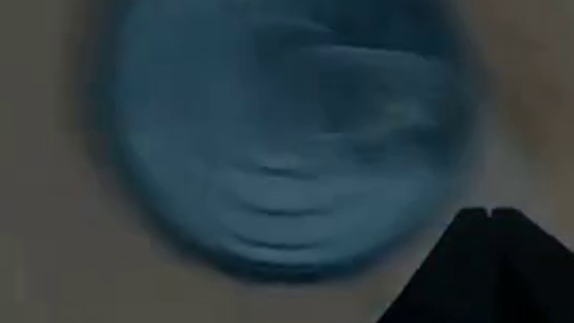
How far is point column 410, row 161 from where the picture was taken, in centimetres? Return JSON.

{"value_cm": 14.7}

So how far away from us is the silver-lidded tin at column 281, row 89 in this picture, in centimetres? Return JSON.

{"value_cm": 15.1}

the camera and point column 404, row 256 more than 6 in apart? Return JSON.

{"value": true}

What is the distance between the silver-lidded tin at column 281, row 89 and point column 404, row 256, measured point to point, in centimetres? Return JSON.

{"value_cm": 6.5}

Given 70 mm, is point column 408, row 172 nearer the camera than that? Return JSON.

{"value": false}

